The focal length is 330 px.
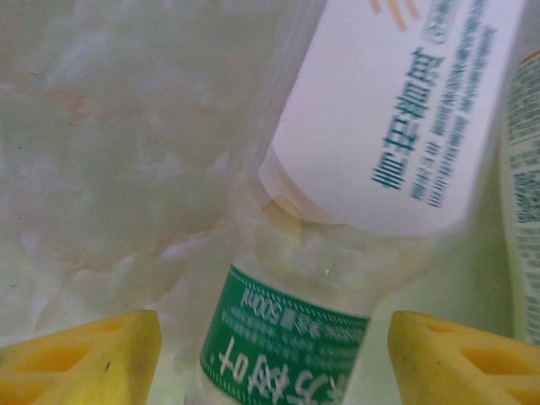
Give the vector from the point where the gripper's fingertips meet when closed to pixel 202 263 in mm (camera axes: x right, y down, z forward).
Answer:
(-26, -7, 26)

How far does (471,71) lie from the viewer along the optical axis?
6.9 centimetres

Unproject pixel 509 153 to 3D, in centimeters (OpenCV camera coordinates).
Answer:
(8.4, -1.7, 11.5)

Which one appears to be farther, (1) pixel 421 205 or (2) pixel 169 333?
(2) pixel 169 333

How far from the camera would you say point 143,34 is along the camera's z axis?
126 millimetres

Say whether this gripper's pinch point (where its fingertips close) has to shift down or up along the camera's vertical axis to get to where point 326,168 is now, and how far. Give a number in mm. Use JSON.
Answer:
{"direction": "up", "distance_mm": 37}

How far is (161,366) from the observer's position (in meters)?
0.116

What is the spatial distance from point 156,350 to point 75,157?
7.5cm

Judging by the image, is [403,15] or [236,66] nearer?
[403,15]

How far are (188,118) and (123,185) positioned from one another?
0.034 metres

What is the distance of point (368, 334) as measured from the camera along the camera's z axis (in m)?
0.126

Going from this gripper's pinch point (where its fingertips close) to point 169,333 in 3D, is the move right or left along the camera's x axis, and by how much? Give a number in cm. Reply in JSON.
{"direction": "left", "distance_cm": 3.7}

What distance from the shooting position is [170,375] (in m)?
0.116

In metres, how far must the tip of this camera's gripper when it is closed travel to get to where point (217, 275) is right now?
0.033

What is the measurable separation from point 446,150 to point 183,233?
8.9 cm

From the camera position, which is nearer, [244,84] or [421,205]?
[421,205]

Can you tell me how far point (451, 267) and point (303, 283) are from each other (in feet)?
0.295

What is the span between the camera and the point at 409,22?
0.220ft

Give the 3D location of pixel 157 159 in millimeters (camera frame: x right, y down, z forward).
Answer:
(-42, -16, 122)

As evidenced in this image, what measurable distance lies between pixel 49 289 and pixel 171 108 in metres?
0.078

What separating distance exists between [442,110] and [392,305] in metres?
0.085

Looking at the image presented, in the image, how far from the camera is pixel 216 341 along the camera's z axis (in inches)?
3.03

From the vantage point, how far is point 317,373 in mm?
73

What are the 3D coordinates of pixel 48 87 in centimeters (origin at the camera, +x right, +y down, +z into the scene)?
(-8.1, -4.2, 12.0)

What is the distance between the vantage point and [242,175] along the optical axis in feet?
0.412
